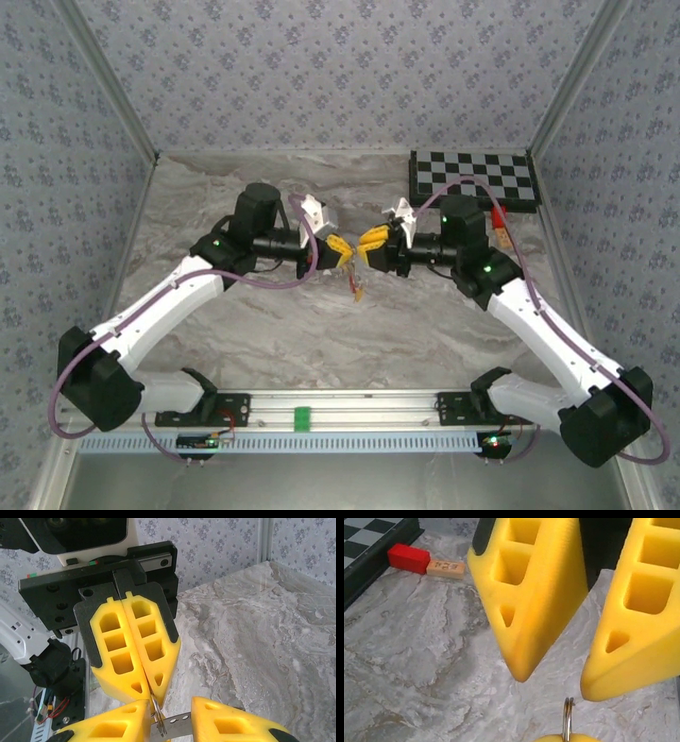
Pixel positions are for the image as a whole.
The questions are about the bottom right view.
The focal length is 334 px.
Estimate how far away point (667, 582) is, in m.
0.08
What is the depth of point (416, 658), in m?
0.44
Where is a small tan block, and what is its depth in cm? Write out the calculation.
Pixel: (446, 568)
Edge pixels: (427, 566), (464, 571)
Size in the image = √((464 - 427)² + (571 - 566)²) = 37 px
True size ≈ 6.2 cm
Distance from the camera = focal length · true size / size in the image = 334 · 6.2 / 37 = 56.0 cm
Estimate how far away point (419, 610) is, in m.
0.51
